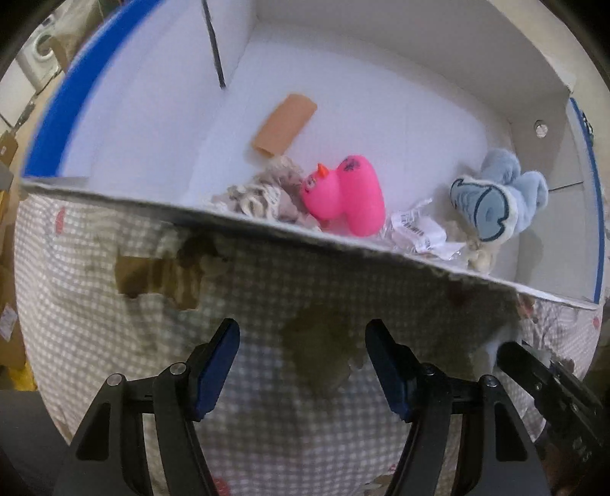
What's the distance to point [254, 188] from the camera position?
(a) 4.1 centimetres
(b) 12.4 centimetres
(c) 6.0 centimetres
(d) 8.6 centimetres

b

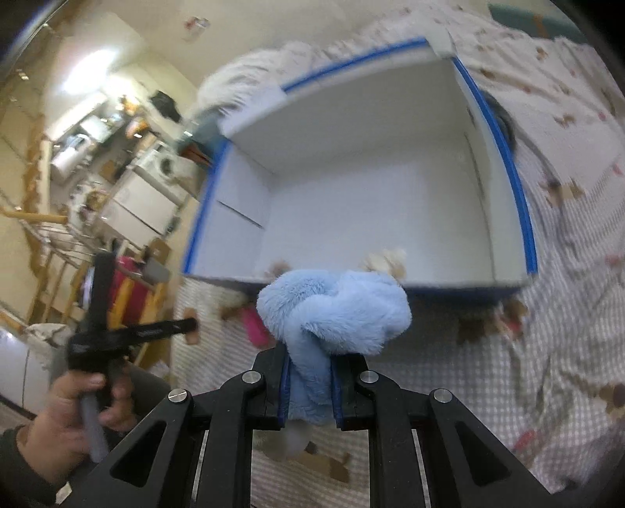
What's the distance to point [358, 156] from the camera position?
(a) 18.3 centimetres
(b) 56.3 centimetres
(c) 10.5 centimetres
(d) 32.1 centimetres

d

